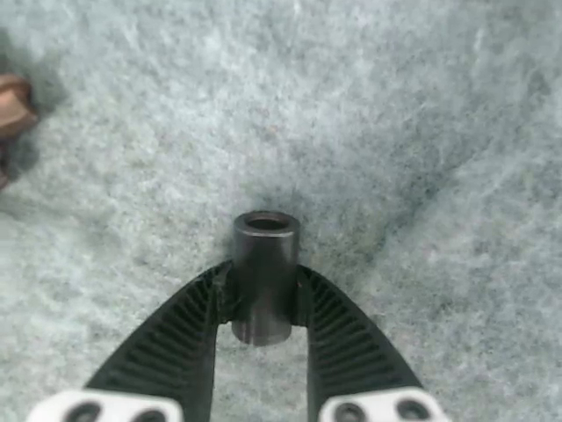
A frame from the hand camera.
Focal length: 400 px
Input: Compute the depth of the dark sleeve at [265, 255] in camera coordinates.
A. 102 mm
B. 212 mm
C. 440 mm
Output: A. 102 mm
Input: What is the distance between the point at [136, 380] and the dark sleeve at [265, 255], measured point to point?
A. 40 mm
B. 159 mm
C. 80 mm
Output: A. 40 mm
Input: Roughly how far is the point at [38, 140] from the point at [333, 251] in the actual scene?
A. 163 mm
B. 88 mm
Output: B. 88 mm
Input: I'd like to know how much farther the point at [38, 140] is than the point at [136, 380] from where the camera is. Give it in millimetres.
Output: 30 mm.
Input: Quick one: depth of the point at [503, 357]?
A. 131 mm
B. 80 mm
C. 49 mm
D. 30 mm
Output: A. 131 mm
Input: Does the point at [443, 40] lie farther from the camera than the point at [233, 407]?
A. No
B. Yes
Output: A. No
